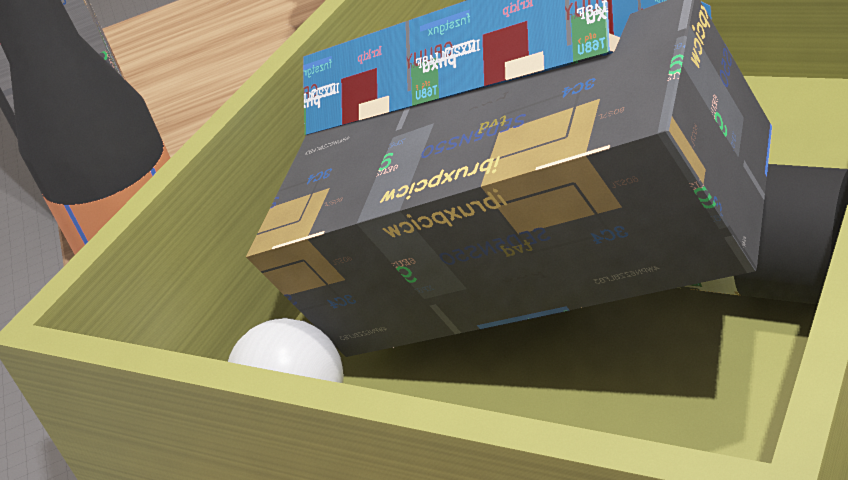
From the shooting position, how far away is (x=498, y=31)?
0.463 metres

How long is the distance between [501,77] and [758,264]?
0.137 metres

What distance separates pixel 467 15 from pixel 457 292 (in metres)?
0.116

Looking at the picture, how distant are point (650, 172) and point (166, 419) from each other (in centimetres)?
19.3

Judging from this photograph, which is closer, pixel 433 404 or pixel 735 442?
pixel 433 404

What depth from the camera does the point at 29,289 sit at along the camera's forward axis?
6.572 feet

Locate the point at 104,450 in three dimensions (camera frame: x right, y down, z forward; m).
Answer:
(-0.126, 0.083, 0.446)

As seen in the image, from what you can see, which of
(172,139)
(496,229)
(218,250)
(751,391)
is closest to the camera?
(496,229)

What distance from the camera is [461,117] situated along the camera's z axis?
462 mm

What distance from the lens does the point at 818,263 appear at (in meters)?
0.469

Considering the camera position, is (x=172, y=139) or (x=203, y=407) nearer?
(x=203, y=407)

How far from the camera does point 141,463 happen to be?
43.9cm

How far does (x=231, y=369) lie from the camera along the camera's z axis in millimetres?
382

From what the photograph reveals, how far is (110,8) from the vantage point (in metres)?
2.959

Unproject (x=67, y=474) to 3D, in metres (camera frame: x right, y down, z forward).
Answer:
(-0.507, 0.333, 1.606)

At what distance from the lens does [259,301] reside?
0.556 m

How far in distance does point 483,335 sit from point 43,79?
0.754 ft
